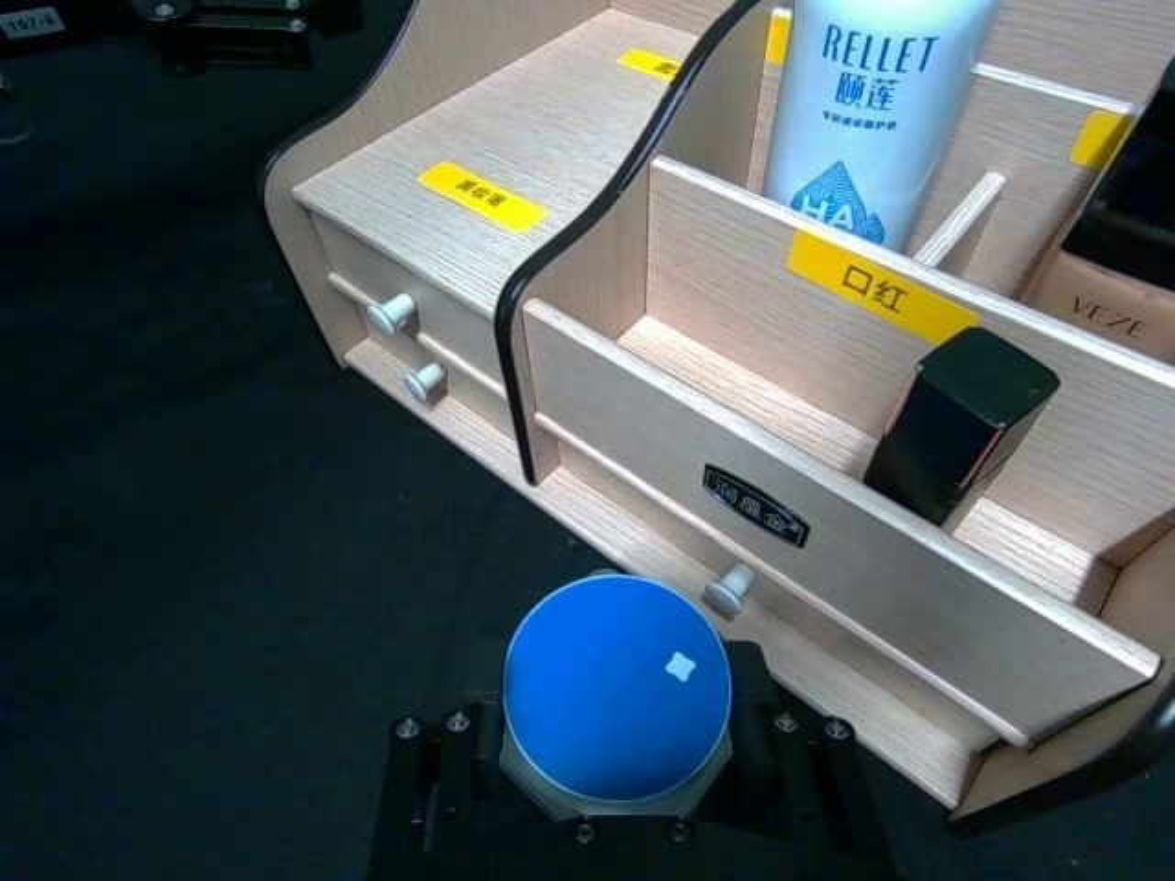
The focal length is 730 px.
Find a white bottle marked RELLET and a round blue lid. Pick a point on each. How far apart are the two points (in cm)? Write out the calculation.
White bottle marked RELLET: pixel (880, 101), depth ≈ 16.4 cm
Round blue lid: pixel (617, 691), depth ≈ 14.9 cm
Gap across the image ≈ 14.3 cm
Depth gap = 16.4 - 14.9 = 1.5 cm
Total distance = √(gap across the image² + depth gap²) = √(14.3² + 1.5²) = 14.4 cm
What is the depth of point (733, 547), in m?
0.20
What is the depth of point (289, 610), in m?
0.24
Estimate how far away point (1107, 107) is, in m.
0.18
